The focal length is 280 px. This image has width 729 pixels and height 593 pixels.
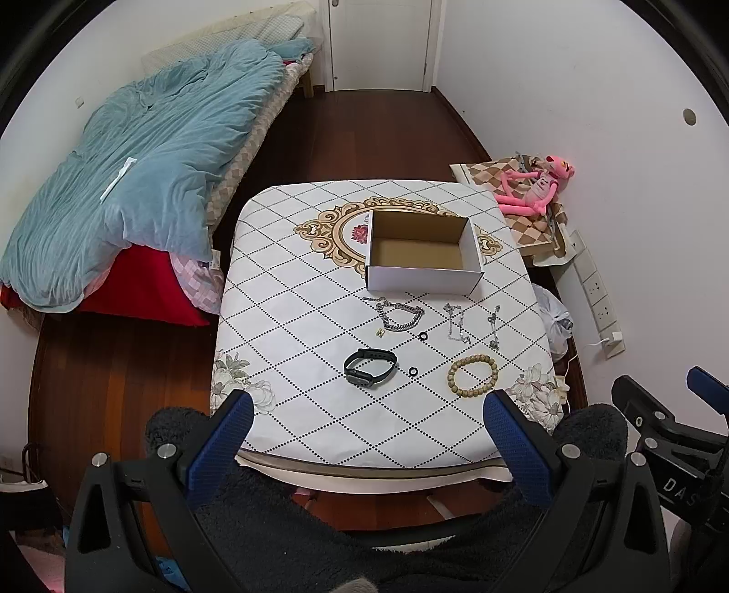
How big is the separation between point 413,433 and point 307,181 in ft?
4.135

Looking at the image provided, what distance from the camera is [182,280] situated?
0.555m

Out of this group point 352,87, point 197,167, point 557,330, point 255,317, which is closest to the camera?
point 255,317

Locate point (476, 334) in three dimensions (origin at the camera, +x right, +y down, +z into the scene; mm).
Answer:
(181, 39, 433)

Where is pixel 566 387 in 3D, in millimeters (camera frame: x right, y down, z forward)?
(645, 249, 709)

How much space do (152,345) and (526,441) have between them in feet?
3.931

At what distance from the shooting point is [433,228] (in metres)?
0.485

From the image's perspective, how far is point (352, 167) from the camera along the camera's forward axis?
1.321m

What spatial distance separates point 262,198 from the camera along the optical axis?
580 millimetres

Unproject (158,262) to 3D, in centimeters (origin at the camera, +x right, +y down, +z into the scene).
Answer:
(-48.0, -11.0, 51.1)

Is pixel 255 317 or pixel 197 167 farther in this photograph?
pixel 197 167

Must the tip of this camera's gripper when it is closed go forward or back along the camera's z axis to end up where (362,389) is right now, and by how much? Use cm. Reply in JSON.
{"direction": "forward", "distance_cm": 26.4}

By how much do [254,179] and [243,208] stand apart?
0.902m

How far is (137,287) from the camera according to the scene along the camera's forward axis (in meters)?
0.576

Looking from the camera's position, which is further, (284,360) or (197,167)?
(197,167)

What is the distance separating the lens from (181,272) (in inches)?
21.23

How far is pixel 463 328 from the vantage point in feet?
1.437

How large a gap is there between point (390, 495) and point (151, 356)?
991 mm

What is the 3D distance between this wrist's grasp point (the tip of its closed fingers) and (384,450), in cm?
27.6

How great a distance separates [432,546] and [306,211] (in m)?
0.652

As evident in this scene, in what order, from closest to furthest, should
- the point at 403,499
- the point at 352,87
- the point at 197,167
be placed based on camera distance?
the point at 197,167, the point at 403,499, the point at 352,87

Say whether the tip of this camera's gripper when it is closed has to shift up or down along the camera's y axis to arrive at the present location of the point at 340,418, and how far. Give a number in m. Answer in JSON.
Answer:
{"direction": "down", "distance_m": 0.119}

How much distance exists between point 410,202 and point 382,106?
174.7 centimetres

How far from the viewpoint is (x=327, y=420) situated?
37.4 cm

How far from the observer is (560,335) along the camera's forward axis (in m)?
0.749

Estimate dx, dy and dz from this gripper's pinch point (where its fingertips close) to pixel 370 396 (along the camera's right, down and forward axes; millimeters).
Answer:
(6, 90, 260)
